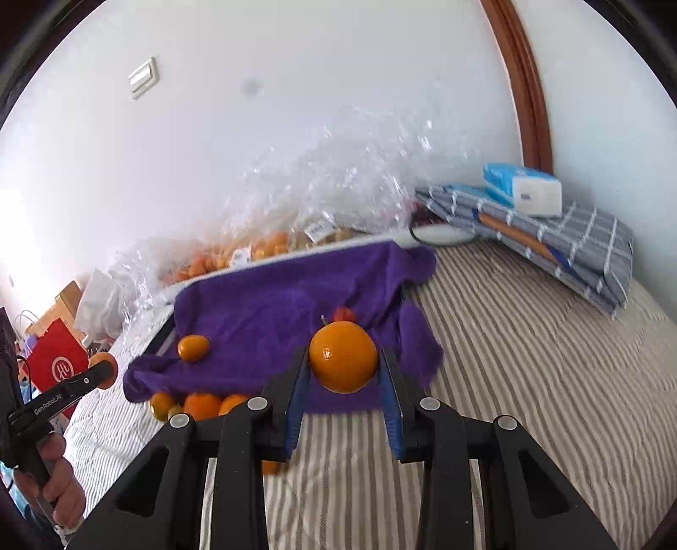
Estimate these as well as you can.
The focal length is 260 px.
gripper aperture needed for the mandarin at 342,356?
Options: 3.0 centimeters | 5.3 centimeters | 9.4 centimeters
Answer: 3.0 centimeters
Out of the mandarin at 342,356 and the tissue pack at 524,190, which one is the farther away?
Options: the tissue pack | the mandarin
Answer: the tissue pack
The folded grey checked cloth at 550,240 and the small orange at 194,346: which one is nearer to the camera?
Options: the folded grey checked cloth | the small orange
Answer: the folded grey checked cloth
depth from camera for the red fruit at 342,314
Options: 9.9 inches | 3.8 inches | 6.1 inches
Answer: 9.9 inches
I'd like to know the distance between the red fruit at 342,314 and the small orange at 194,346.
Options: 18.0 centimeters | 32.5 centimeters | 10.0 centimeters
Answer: 18.0 centimeters
